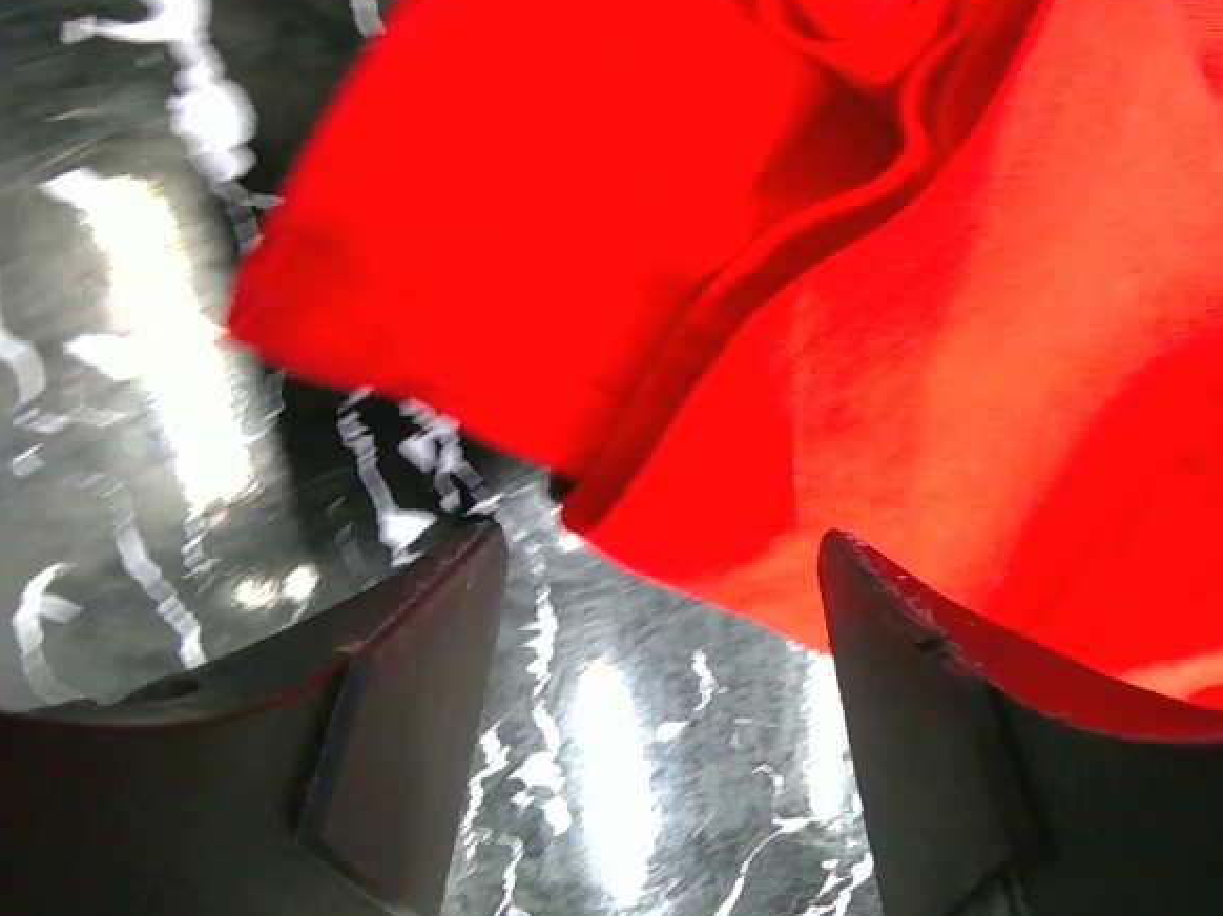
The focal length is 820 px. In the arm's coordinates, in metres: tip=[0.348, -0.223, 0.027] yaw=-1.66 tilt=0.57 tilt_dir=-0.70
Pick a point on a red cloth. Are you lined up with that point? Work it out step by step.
Red cloth: pixel (908, 242)
Where the gripper would land: (655, 547)
Error right in the picture ≈ 0.042 m
Error up in the picture ≈ 0.055 m
Picture right, in the arm's axes = (cos(yaw), sin(yaw)) = (cos(-1.66), sin(-1.66)) = (-0.089, -0.996)
Picture up, in the arm's axes = (-sin(yaw), cos(yaw)) = (0.996, -0.089)
Move = error right × picture right + error up × picture up = 0.042 × (-0.089, -0.996) + 0.055 × (0.996, -0.089) = (0.051, -0.047) m
New position = tip + move = (0.348, -0.223) + (0.051, -0.047) = (0.399, -0.270) m
Length of the move = √(0.051² + (-0.047)²) = 0.069 m
Lined up (within 0.02 m)? 0.069 ≥ 0.02, so no
